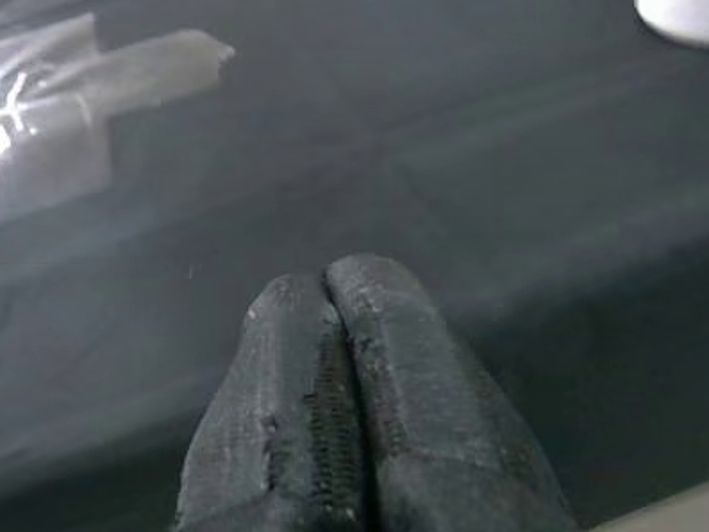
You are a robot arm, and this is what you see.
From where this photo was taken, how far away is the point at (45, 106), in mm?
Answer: 369mm
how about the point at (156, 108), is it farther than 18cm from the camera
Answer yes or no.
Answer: Yes
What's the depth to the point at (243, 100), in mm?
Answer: 351mm
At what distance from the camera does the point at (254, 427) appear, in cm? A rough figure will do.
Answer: 7cm
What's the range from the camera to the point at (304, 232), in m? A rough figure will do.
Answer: 0.28m
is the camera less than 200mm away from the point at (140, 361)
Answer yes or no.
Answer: No
